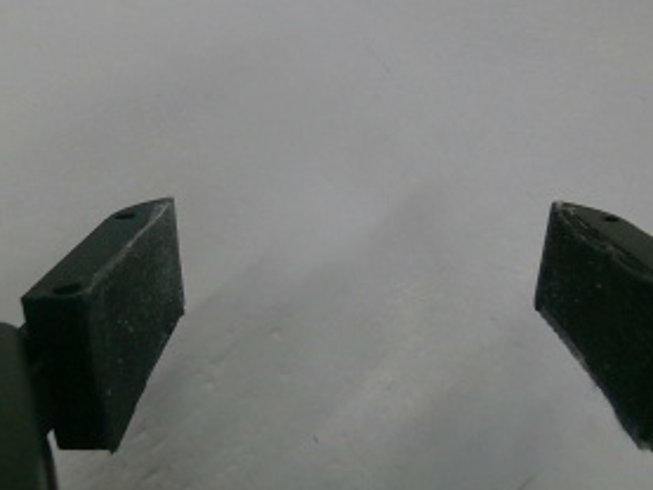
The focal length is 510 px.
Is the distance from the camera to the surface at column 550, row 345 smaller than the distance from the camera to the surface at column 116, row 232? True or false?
false
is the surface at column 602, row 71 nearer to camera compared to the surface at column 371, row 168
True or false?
false
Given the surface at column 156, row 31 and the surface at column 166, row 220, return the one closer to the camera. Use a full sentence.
Of the surface at column 156, row 31 and the surface at column 166, row 220, the lower depth value goes to the surface at column 166, row 220.
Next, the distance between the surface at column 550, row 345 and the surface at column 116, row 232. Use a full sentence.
The estimated distance from the surface at column 116, row 232 to the surface at column 550, row 345 is 11.0cm.
